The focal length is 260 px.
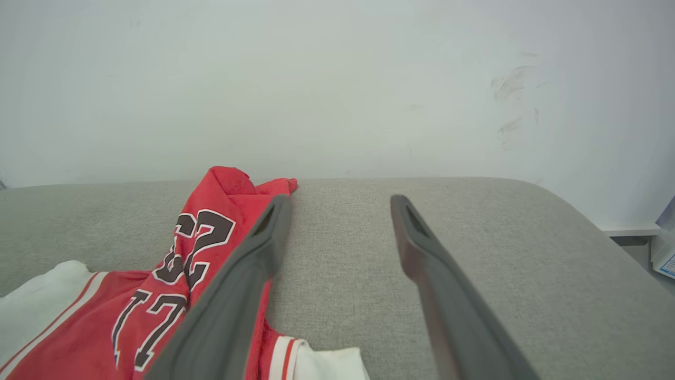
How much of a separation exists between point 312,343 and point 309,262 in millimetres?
81

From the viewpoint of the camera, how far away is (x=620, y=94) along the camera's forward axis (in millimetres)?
503

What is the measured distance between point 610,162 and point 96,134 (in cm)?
124.5

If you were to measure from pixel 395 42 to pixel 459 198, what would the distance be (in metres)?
0.318

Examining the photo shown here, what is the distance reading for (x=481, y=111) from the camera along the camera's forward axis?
538mm

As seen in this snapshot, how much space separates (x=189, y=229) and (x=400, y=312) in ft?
0.723

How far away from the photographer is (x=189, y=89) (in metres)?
0.541

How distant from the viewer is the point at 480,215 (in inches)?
13.06

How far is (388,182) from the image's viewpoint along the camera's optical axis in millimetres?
418

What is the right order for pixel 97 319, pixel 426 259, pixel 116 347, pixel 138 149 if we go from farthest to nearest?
pixel 138 149
pixel 97 319
pixel 116 347
pixel 426 259

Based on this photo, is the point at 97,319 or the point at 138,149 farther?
the point at 138,149

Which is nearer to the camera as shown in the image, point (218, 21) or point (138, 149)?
point (218, 21)

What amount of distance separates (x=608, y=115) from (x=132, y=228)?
35.49 inches

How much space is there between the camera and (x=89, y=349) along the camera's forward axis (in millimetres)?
190

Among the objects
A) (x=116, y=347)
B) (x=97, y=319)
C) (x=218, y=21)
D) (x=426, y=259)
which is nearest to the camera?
(x=426, y=259)

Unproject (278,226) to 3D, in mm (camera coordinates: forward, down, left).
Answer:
(89, 14, 20)

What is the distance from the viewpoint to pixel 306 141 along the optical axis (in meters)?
0.590

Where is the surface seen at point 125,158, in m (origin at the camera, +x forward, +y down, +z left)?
(0.635, -0.073, 0.533)

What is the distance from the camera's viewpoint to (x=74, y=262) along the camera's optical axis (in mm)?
274

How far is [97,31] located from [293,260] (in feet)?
2.051

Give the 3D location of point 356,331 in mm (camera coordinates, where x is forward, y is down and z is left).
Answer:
(204, 116, -16)

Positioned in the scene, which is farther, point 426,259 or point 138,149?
point 138,149

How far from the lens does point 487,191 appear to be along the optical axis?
38.4cm
